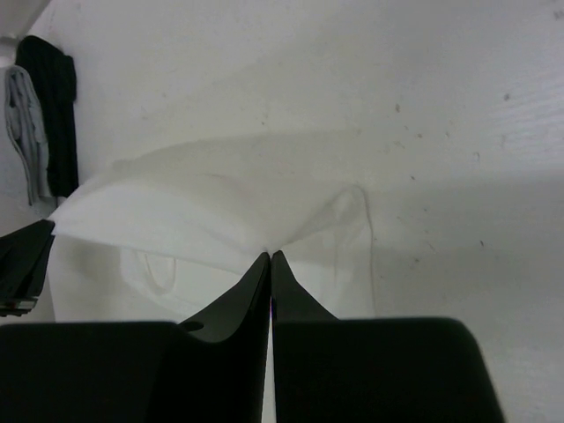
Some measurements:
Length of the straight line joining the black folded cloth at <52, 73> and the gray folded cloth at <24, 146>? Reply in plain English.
Best guess: 107 mm.
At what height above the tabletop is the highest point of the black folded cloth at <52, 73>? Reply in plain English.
Its top is 44 mm up.
